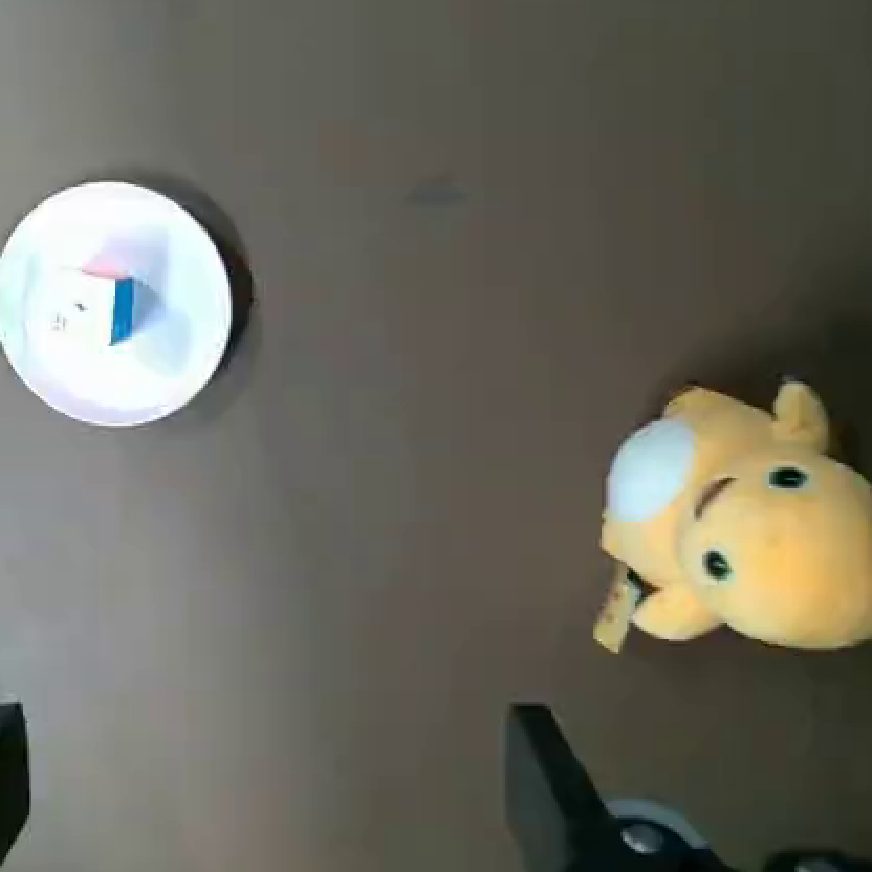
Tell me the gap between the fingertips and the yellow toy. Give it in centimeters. 36.5 cm
